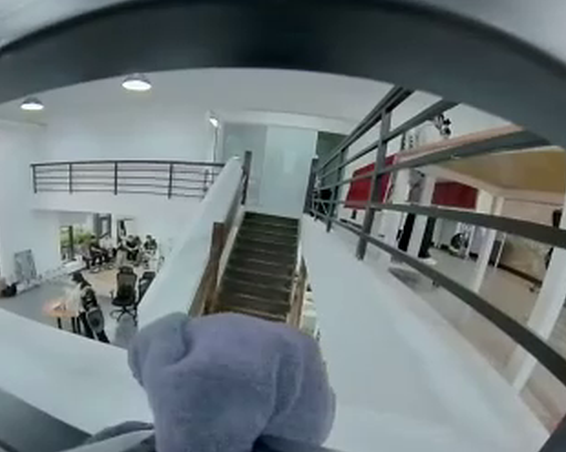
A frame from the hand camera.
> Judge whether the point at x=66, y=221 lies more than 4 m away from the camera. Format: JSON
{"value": true}
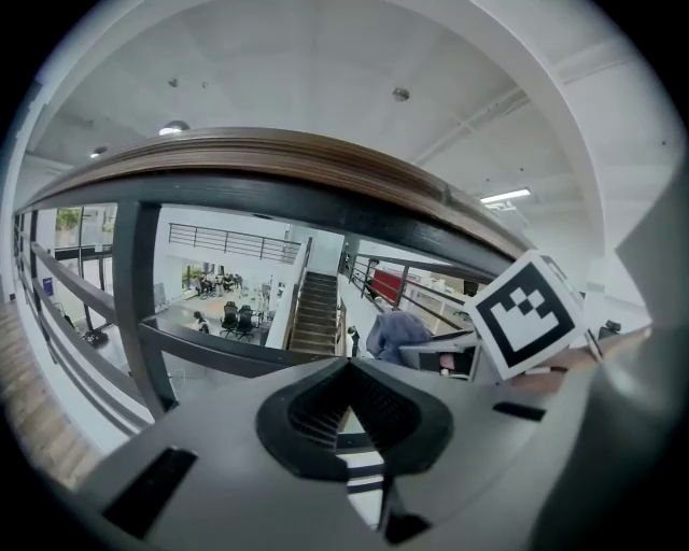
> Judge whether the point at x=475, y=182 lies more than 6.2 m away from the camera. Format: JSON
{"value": false}
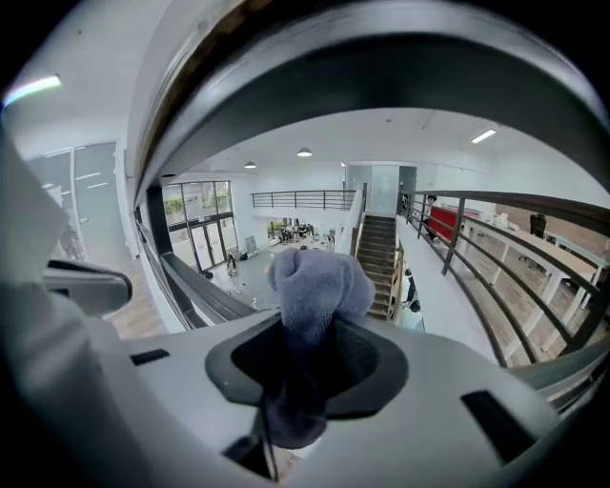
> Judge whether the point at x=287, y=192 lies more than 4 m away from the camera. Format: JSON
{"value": true}
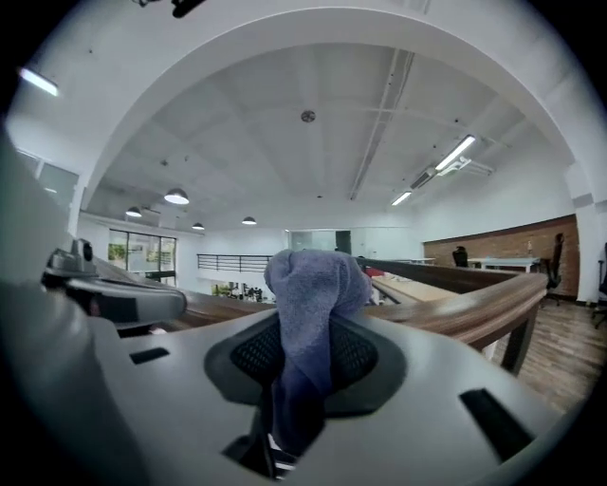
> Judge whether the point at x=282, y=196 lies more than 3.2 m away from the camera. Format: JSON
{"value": true}
